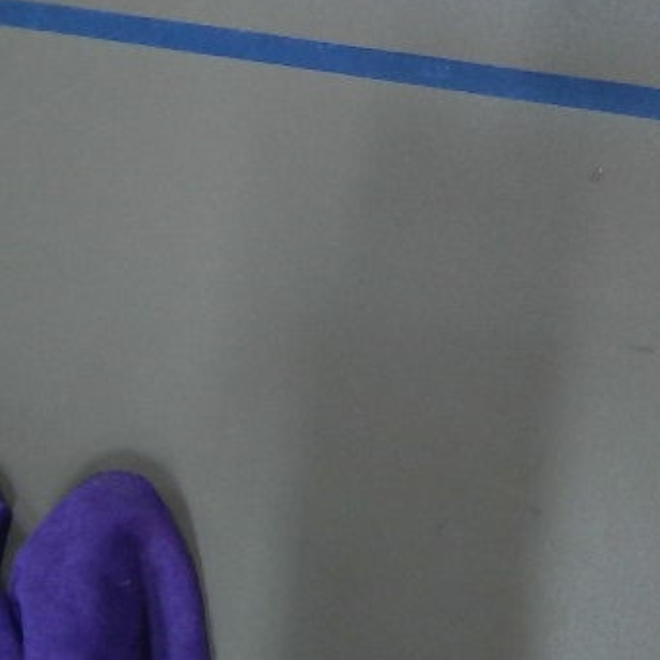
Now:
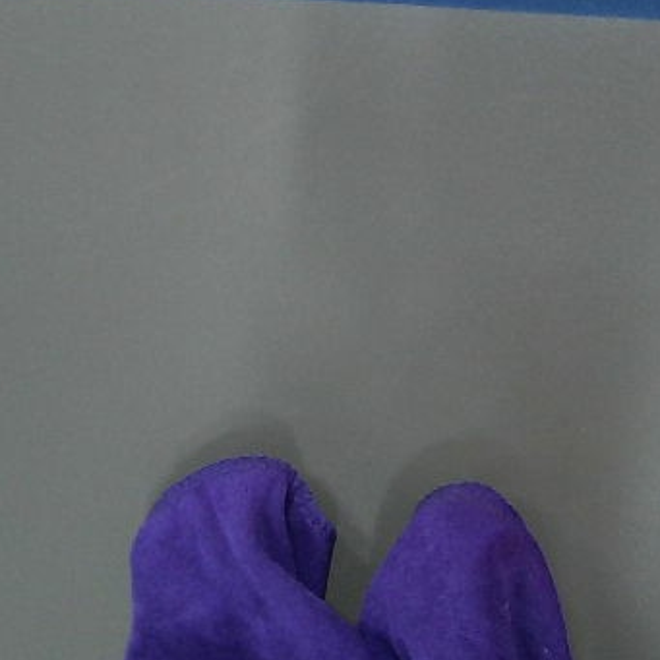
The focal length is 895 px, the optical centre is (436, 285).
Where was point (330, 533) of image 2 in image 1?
[2, 510]
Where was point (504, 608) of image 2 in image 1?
[125, 584]
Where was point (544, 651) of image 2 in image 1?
[174, 630]
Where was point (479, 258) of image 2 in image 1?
[152, 268]
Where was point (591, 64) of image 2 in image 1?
[256, 104]
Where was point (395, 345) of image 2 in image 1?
[76, 342]
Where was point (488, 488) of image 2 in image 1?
[140, 477]
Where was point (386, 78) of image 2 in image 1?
[83, 102]
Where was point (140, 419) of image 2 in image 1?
out of view
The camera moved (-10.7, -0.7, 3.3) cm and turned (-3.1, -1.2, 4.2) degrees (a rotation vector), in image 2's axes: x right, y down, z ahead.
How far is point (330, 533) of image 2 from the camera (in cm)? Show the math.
Same point in image 1: (2, 510)
Lens distortion: small
With the camera's turn undone = (2, 510) rotated by (3.1, 1.2, -4.2) degrees = (46, 487)
Shift in x = 46 − 330 = -284 px
Pixels from centre = 46 − 436 = -390 px
Depth = (focal length × move right − pixels from centre × move ahead) / shift = (895 × (-10.7) − (-390) × 3.3) / (-284) = (-9576.5 − (-1287)) / (-284) = -8289.5 / (-284) = 29.2 cm
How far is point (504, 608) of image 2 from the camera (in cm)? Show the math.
Same point in image 1: (125, 584)
Lens distortion: small
With the camera's turn undone = (125, 584) rotated by (3.1, 1.2, -4.2) degrees = (171, 550)
Shift in x = 171 − 504 = -333 px
Pixels from centre = 171 − 436 = -265 px
Depth = (focal length × move right − pixels from centre × move ahead) / shift = (895 × (-10.7) − (-265) × 3.3) / (-333) = (-9576.5 − (-874.5)) / (-333) = -8702 / (-333) = 26.1 cm
